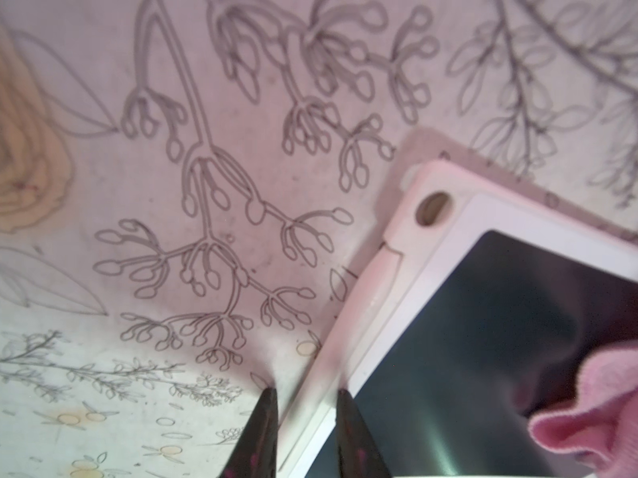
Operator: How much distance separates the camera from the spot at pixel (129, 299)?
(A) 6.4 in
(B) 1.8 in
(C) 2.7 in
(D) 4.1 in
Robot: C
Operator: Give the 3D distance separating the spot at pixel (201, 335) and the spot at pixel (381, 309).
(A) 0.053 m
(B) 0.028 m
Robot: A
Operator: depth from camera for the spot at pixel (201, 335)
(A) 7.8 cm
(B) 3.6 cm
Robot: A
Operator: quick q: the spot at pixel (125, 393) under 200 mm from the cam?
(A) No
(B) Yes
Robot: B
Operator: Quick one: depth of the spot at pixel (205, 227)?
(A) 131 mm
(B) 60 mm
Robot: B
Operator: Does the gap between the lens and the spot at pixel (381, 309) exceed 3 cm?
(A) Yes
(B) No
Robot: A
